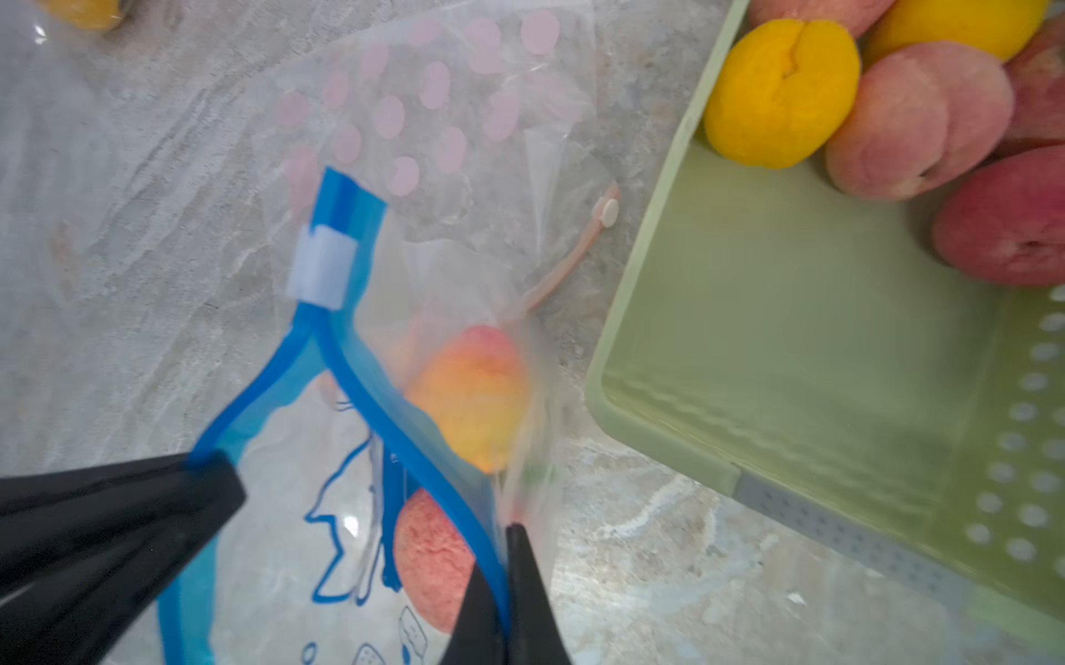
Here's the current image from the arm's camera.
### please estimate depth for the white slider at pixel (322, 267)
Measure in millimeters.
83mm

